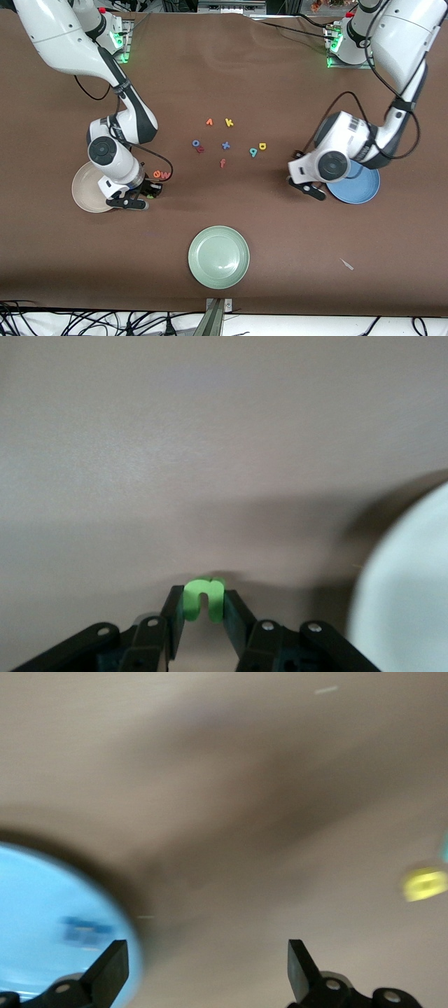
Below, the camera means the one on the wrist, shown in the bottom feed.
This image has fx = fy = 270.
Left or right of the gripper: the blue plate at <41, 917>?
left

